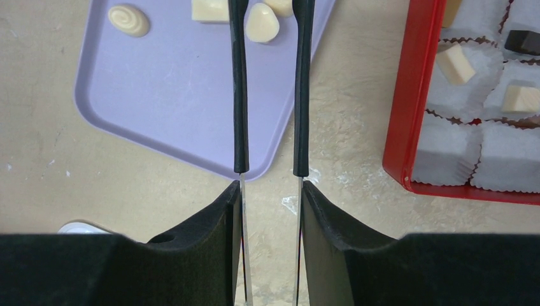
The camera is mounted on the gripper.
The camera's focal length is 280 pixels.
(1) Left or right: which way must the jaws travel to line up with the red box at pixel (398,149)?
Solution: right
(2) left/right distance from the fingertips to the lavender tray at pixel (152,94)
[inches] Leave out the unit. Positive means right.
Solution: -5.0
(3) From the camera, how far is the red box, in inches? Leave out the unit.
Solution: 10.0
(4) fingertips to the lavender tray, forward component along the gripper's axis only, in inches? Leave out the unit.
Solution: 6.0
